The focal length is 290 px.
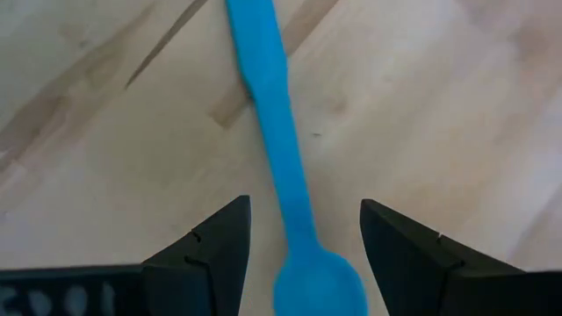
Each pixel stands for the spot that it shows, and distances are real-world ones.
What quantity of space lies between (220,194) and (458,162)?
142 millimetres

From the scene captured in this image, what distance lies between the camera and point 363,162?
0.156 metres

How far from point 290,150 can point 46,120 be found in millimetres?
106

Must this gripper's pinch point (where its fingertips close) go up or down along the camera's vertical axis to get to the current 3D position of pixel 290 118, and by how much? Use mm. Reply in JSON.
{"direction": "up", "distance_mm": 39}

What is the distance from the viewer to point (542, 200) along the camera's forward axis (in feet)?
0.623

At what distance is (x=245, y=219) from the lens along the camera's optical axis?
90 mm

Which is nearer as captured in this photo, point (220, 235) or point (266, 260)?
point (220, 235)

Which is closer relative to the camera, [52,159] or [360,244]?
[52,159]

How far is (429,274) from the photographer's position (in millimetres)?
65

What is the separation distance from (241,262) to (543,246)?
220mm

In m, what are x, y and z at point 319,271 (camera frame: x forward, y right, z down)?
(0.136, 0.017, 0.053)

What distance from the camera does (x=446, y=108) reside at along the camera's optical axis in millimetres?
167

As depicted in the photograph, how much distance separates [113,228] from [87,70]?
0.071m

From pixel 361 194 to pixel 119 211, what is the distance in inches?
4.77

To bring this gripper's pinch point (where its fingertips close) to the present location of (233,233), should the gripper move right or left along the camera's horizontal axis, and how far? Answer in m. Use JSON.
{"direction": "left", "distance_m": 0.024}

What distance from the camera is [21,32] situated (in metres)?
0.115

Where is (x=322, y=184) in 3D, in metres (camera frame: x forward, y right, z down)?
(0.151, 0.021, 0.013)

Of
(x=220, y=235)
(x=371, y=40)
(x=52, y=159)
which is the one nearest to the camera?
(x=220, y=235)

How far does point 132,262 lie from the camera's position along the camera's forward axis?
131mm

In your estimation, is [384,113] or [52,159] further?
[384,113]

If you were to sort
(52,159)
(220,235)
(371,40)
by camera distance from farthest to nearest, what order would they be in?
(371,40)
(52,159)
(220,235)

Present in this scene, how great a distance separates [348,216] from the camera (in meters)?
0.156

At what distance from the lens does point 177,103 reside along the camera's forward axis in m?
0.131

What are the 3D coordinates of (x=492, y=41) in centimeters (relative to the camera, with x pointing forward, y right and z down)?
(17.1, 12.7, -7.2)

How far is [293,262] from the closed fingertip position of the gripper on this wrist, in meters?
0.040

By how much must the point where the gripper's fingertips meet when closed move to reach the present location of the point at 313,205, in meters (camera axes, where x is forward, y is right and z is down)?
(0.041, 0.006, 0.005)

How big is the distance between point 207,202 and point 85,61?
0.081 meters
